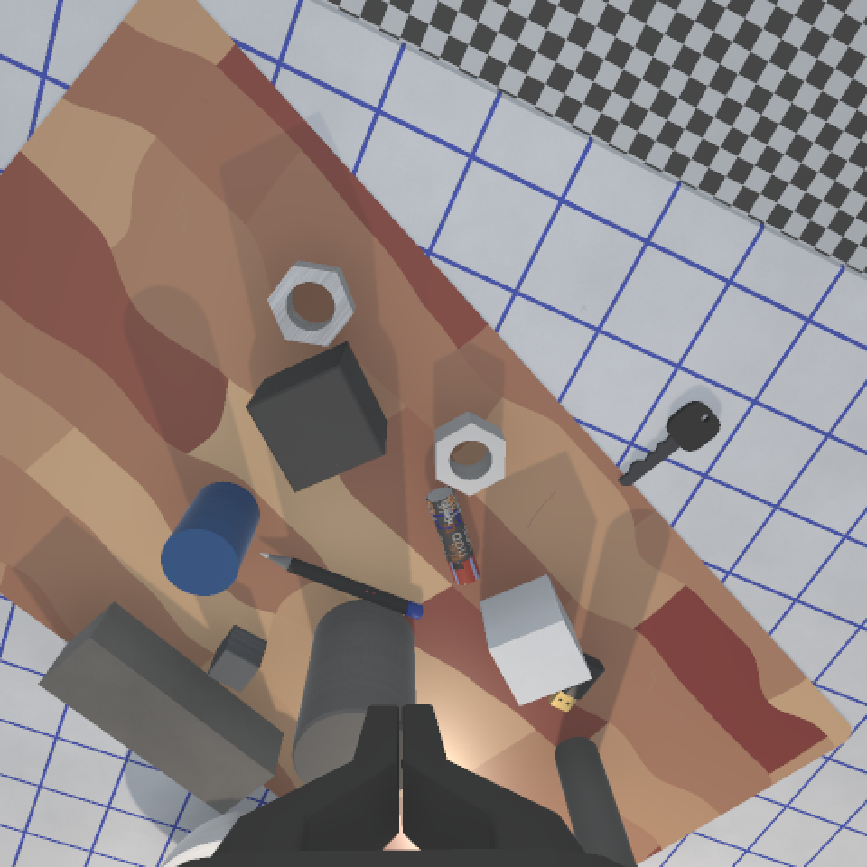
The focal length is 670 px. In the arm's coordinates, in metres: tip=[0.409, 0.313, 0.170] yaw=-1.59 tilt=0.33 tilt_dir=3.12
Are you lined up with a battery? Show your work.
Battery: pixel (454, 535)
Where the gripper would land: (402, 454)
Offset right in the picture ≈ 0.026 m
Offset up in the picture ≈ -0.038 m
Picture right, in the arm's axes = (cos(yaw), sin(yaw)) = (cos(-1.59), sin(-1.59)) = (-0.019, -1.000)
Picture up, in the arm's axes = (-sin(yaw), cos(yaw)) = (1.000, -0.019)
Move = offset right × picture right + offset up × picture up = 0.026 × (-0.019, -1.000) + (-0.038) × (1.000, -0.019) = (-0.038, -0.025) m
Target = tip + move = (0.409, 0.313) + (-0.038, -0.025) = (0.371, 0.288) m
Length of the move = √((-0.038)² + (-0.025)²) = 0.045 m
Lined up (within 0.02 m)? 0.045 ≥ 0.02, so no
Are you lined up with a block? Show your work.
Block: pixel (320, 418)
Where the gripper would land: (402, 454)
Offset right in the picture ≈ -0.033 m
Offset up in the picture ≈ 0.035 m
Picture right, in the arm's axes = (cos(yaw), sin(yaw)) = (cos(-1.59), sin(-1.59)) = (-0.019, -1.000)
Picture up, in the arm's axes = (-sin(yaw), cos(yaw)) = (1.000, -0.019)
Move = offset right × picture right + offset up × picture up = -0.033 × (-0.019, -1.000) + 0.035 × (1.000, -0.019) = (0.036, 0.032) m
Target = tip + move = (0.409, 0.313) + (0.036, 0.032) = (0.445, 0.345) m
Length of the move = √(0.036² + 0.032²) = 0.048 m
Lined up (within 0.02 m)? 0.048 ≥ 0.02, so no
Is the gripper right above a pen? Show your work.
Pen: pixel (347, 586)
Where the gripper would land: (402, 454)
Offset right in the picture ≈ -0.029 m
Offset up in the picture ≈ -0.071 m
Picture right, in the arm's axes = (cos(yaw), sin(yaw)) = (cos(-1.59), sin(-1.59)) = (-0.019, -1.000)
Picture up, in the arm's axes = (-sin(yaw), cos(yaw)) = (1.000, -0.019)
Move = offset right × picture right + offset up × picture up = -0.029 × (-0.019, -1.000) + (-0.071) × (1.000, -0.019) = (-0.070, 0.030) m
Target = tip + move = (0.409, 0.313) + (-0.070, 0.030) = (0.339, 0.343) m
Length of the move = √((-0.070)² + 0.030²) = 0.076 m
Lined up (within 0.02 m)? 0.076 ≥ 0.02, so no
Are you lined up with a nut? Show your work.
Nut: pixel (472, 472)
Where the gripper would land: (402, 454)
Offset right in the picture ≈ 0.034 m
Offset up in the picture ≈ -0.006 m
Picture right, in the arm's axes = (cos(yaw), sin(yaw)) = (cos(-1.59), sin(-1.59)) = (-0.019, -1.000)
Picture up, in the arm's axes = (-sin(yaw), cos(yaw)) = (1.000, -0.019)
Move = offset right × picture right + offset up × picture up = 0.034 × (-0.019, -1.000) + (-0.006) × (1.000, -0.019) = (-0.007, -0.034) m
Target = tip + move = (0.409, 0.313) + (-0.007, -0.034) = (0.402, 0.279) m
Length of the move = √((-0.007)² + (-0.034)²) = 0.035 m
Lined up (within 0.02 m)? 0.035 ≥ 0.02, so no
